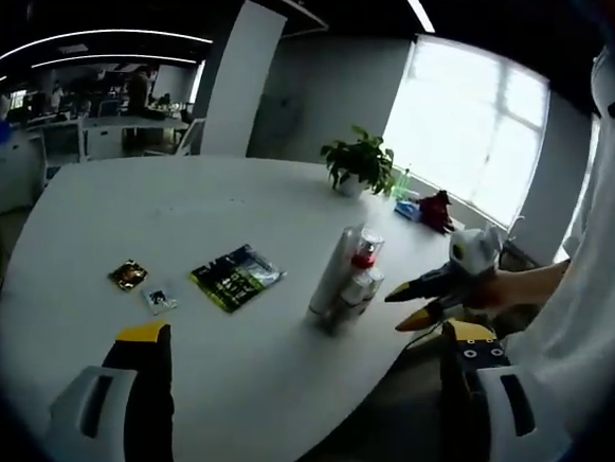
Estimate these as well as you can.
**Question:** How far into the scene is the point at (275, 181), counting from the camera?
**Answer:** ~100.0 centimetres

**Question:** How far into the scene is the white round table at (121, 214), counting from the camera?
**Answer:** ~42.4 centimetres

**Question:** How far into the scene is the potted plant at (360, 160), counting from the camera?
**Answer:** ~99.6 centimetres

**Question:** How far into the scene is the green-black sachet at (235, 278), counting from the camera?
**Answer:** ~39.1 centimetres

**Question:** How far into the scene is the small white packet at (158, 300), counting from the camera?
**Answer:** ~28.6 centimetres

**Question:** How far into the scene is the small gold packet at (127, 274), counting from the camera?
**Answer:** ~29.3 centimetres

